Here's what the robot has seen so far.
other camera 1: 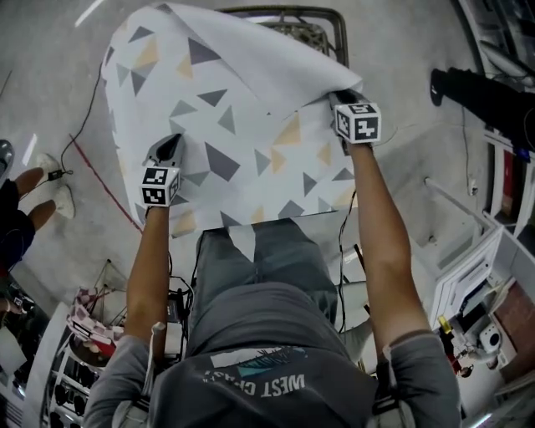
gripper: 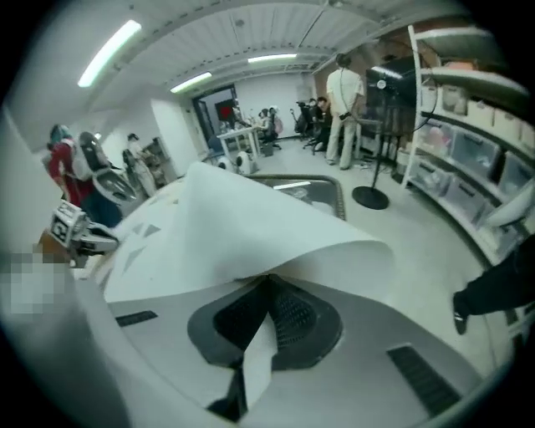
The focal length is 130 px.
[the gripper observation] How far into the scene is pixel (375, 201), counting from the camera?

1.03 meters

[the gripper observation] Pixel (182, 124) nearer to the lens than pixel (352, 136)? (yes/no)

no

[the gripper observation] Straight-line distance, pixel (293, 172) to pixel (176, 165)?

3.10 meters

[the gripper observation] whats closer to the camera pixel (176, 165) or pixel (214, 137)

pixel (214, 137)

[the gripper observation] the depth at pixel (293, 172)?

1.89 meters

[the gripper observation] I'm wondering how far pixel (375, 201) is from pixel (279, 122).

2.91 meters

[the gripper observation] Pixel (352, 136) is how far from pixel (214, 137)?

2.55 meters

